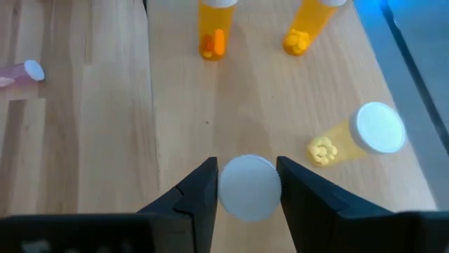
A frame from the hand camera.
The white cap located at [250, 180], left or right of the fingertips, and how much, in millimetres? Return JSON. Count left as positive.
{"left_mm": 2}
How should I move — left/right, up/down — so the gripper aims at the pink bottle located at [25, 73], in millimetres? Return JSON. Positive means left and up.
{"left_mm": 271, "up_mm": 18}
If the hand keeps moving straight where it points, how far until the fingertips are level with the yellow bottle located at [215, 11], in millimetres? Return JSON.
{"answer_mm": 57}
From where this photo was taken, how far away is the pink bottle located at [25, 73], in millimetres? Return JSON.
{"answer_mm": 287}
